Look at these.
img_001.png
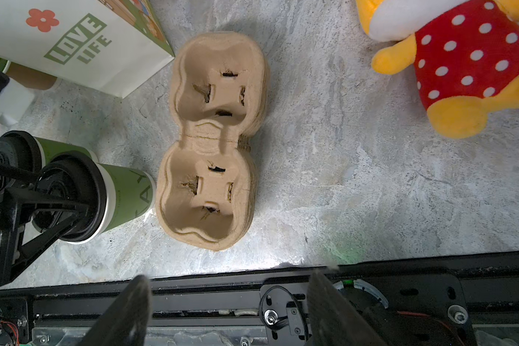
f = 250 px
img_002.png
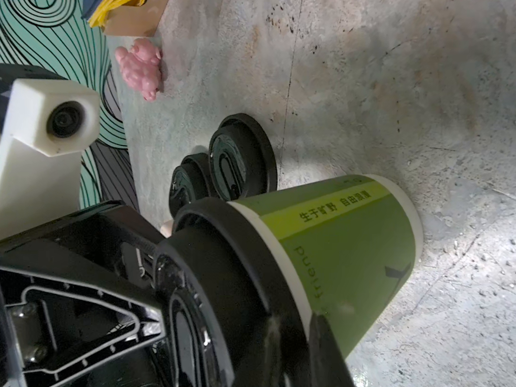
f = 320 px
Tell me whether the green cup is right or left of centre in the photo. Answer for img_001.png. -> left
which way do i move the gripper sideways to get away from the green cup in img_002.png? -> left
